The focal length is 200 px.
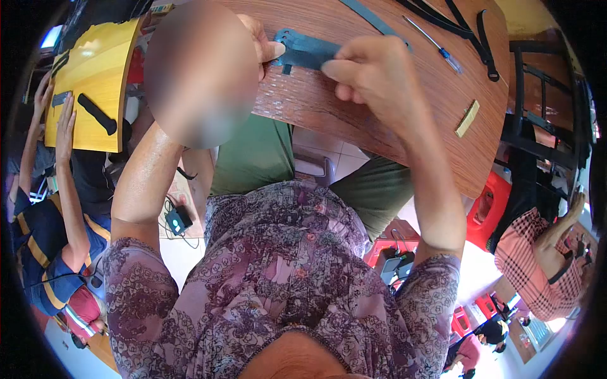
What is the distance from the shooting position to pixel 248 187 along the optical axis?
13.45 inches

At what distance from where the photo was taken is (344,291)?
20.0cm

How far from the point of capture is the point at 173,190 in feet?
1.775

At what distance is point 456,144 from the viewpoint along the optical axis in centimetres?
24.9

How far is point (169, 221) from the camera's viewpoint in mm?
524

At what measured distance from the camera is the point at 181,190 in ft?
1.778

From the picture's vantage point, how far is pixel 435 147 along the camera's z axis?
135mm

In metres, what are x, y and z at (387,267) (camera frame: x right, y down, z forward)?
(0.240, 0.241, 0.518)

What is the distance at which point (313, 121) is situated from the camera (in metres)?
0.225

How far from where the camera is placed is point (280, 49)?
0.178m

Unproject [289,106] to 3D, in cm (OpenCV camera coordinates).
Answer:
(-2.1, -9.5, 21.6)

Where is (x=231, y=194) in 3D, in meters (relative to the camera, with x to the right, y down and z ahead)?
(-0.142, 0.013, 0.345)

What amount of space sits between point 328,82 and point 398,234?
501 mm
